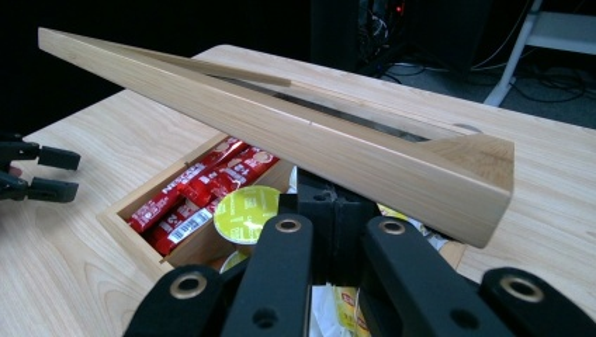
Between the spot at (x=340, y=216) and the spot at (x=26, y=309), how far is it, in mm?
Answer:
326 mm
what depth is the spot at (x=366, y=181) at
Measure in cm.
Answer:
7.8 cm
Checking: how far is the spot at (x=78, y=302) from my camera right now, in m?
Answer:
0.262 m
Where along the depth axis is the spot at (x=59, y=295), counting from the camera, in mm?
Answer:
269 mm
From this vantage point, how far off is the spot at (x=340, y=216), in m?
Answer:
0.078 m
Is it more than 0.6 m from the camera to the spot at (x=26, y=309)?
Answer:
no
